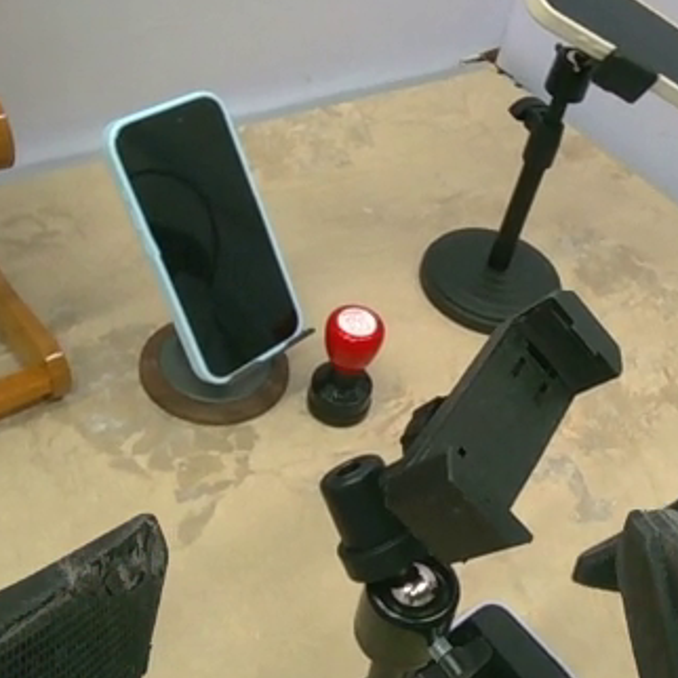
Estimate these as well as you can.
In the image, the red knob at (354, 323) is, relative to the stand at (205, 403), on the right.
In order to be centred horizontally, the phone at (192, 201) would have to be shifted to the right.
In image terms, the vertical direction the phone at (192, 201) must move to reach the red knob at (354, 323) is down.
